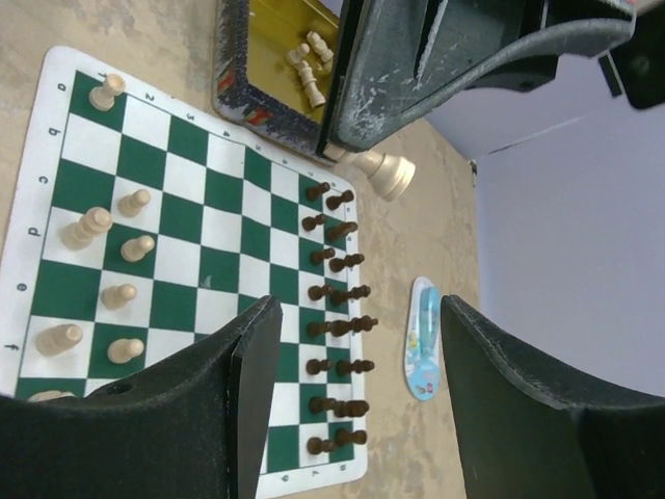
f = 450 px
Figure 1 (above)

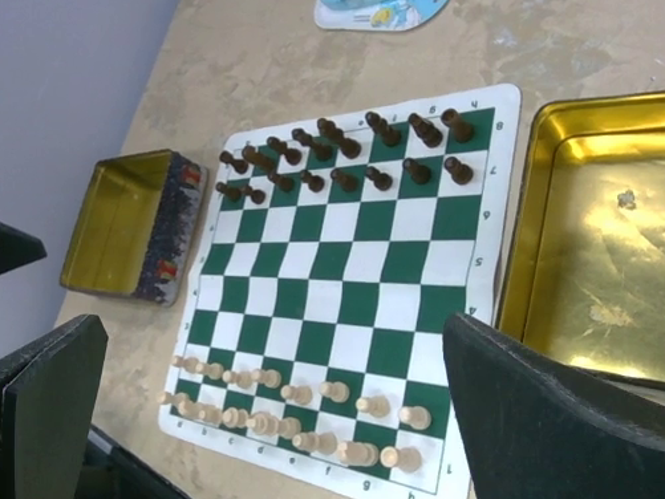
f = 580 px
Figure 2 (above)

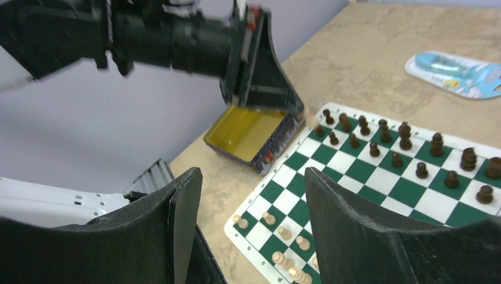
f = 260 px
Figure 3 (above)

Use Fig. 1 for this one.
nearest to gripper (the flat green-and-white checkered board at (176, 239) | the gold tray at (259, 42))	the flat green-and-white checkered board
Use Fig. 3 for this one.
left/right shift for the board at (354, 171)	16 cm right
